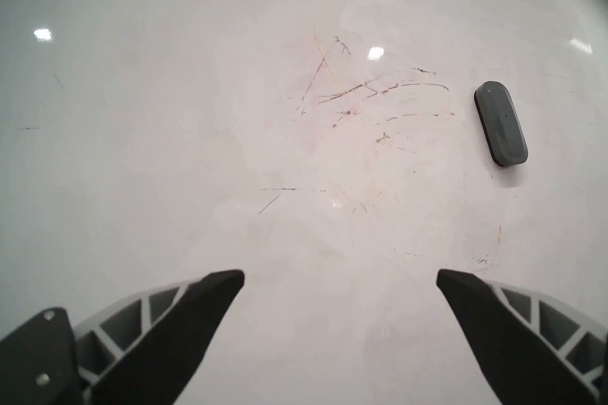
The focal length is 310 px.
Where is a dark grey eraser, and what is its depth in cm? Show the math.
Pixel: (493, 100)
Edges: (487, 81), (513, 165)
Size in the image = sqrt((513 - 487)^2 + (165 - 81)^2) = 88 px
Physical size: about 12.5 cm
Depth = focal length * physical size / size in the image = 310 * 12.5 / 88 = 44.0 cm
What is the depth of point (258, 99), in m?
0.314
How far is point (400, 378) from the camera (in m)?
0.305
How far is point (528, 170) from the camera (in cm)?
44.7
